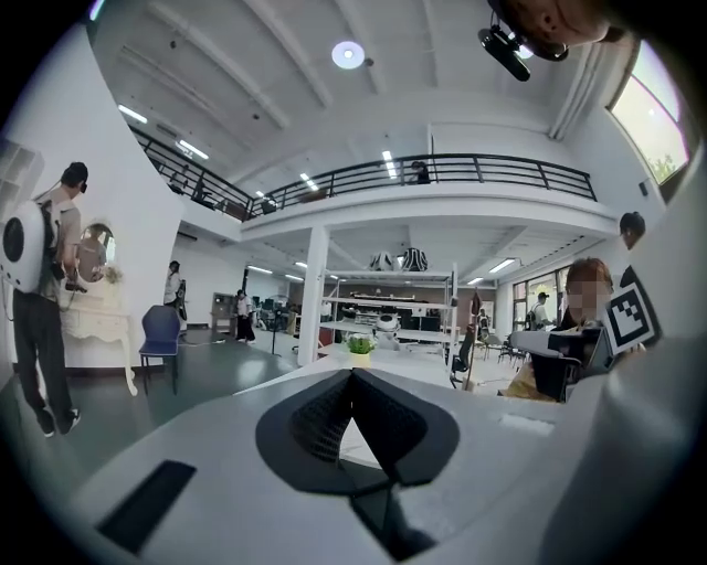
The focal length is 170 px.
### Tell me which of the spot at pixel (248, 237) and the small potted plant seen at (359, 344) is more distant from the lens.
the spot at pixel (248, 237)

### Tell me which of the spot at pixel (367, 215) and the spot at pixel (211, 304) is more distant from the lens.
the spot at pixel (211, 304)

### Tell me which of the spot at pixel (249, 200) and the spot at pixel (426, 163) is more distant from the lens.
the spot at pixel (249, 200)

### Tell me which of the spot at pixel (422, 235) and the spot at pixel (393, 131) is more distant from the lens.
the spot at pixel (393, 131)

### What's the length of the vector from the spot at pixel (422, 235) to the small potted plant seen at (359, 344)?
2.95 m

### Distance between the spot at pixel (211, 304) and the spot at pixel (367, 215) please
4.80 m

